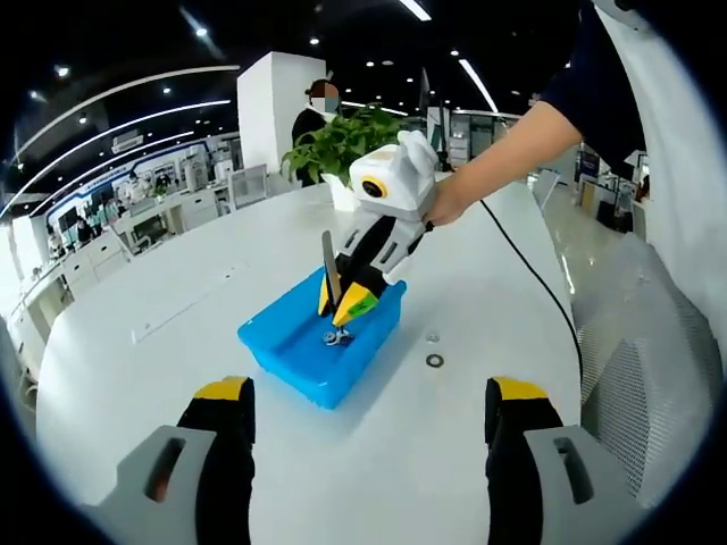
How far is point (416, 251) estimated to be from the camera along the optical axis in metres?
0.473

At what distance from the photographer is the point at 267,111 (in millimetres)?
2451

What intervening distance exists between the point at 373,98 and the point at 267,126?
322.6cm

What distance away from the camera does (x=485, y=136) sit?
14.696ft

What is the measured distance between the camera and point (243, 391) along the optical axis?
88 mm

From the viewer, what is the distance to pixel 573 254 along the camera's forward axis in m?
2.032

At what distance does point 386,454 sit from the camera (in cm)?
15.6

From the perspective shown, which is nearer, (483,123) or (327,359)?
(327,359)

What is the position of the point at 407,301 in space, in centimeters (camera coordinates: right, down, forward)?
(5.6, 3.9, 33.6)

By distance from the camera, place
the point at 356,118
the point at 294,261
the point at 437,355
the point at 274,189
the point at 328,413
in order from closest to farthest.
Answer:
1. the point at 328,413
2. the point at 437,355
3. the point at 294,261
4. the point at 356,118
5. the point at 274,189

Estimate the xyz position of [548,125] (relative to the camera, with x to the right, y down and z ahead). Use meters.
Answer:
(0.210, -0.174, 0.179)

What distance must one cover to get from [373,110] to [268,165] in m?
2.858

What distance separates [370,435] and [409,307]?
187mm

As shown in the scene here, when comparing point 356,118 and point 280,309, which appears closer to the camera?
point 280,309

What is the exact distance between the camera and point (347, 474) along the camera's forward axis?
141 millimetres

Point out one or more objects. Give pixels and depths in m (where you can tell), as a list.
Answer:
- container (284,354)
- potted plant (341,141): 0.594 m
- washer (435,359): 0.243 m

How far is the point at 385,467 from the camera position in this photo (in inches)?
5.73

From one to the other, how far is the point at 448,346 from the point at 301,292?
0.190 metres
